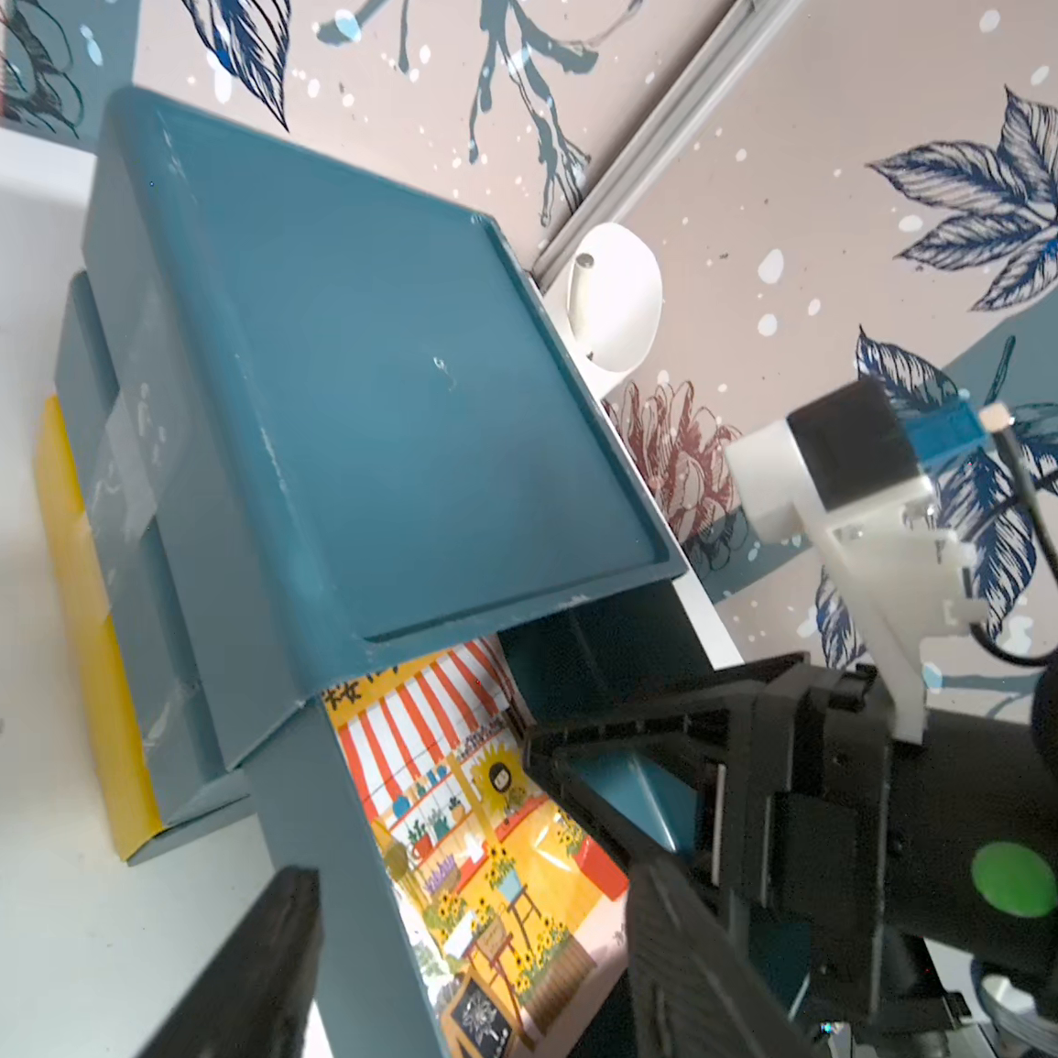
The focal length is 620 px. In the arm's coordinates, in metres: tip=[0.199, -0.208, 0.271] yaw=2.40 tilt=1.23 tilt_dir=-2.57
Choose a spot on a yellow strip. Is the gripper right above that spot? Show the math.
Yellow strip: at (88, 647)
Spot straight below the gripper: (120, 1003)
Offset right in the image ≈ -0.063 m
Offset up in the image ≈ 0.122 m
Image right, in the arm's axes = (cos(yaw), sin(yaw)) = (cos(2.40), sin(2.40)) = (-0.737, 0.675)
Image up, in the arm's axes = (-sin(yaw), cos(yaw)) = (-0.675, -0.737)
Move = offset right × image right + offset up × image up = -0.063 × (-0.737, 0.675) + 0.122 × (-0.675, -0.737) = (-0.036, -0.132) m
Goal = tip + move = (0.199, -0.208) + (-0.036, -0.132) = (0.163, -0.340) m
Length of the move = √((-0.036)² + (-0.132)²) = 0.137 m
Lined up (within 0.02 m)? 0.137 ≥ 0.02, so no
